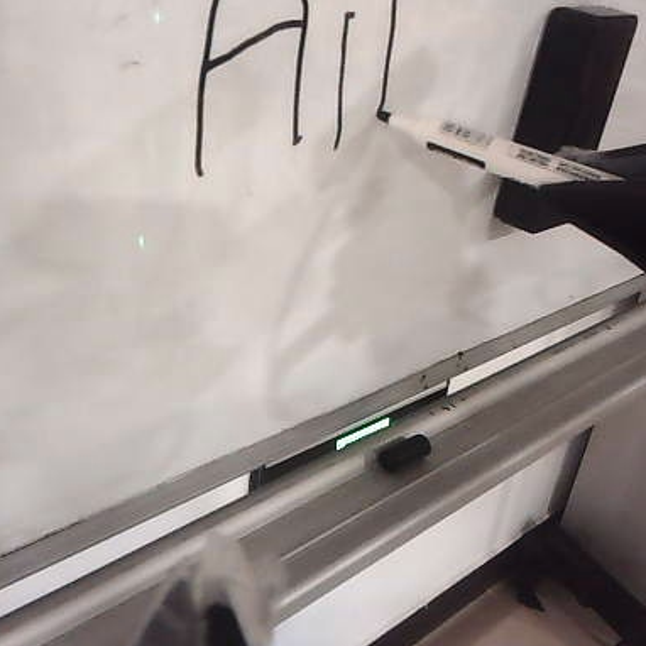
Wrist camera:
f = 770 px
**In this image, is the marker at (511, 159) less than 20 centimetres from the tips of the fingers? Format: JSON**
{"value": false}

